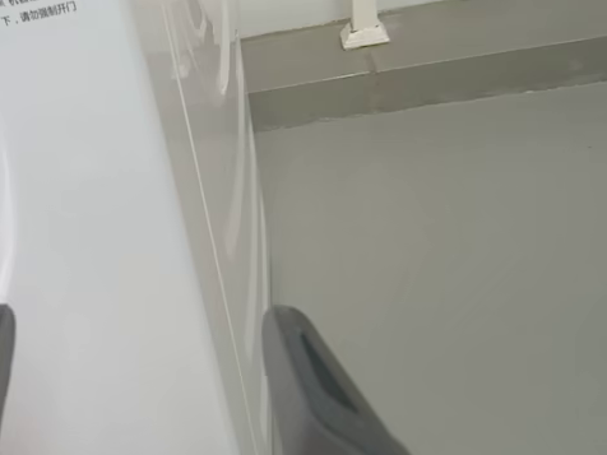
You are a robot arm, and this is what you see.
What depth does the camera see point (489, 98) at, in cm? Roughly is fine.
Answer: 102
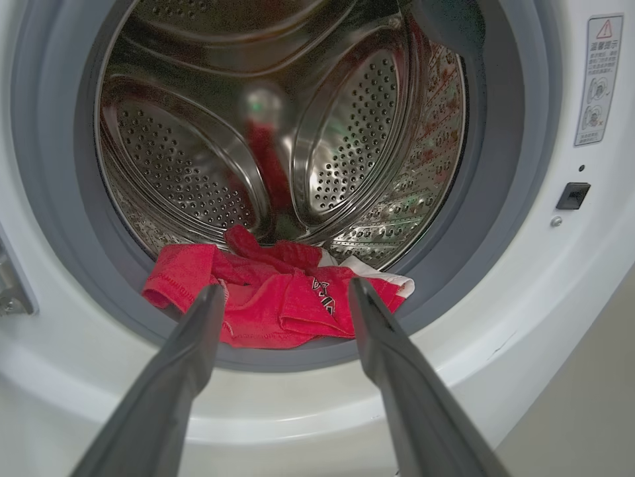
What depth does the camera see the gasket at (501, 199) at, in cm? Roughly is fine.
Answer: 24
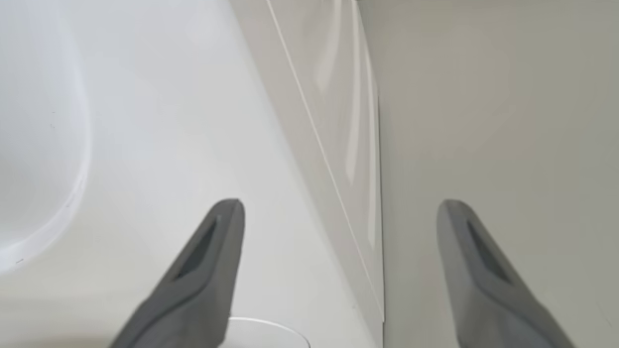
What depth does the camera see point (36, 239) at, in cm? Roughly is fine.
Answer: 33
